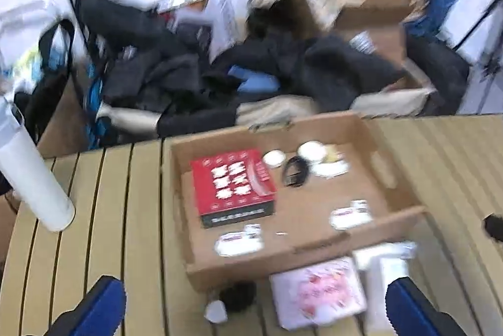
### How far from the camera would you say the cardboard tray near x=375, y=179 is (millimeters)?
Approximately 471 mm.

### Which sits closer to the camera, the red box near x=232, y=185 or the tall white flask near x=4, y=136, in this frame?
The tall white flask is closer to the camera.

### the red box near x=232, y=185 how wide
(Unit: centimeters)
About 10.9 cm across.

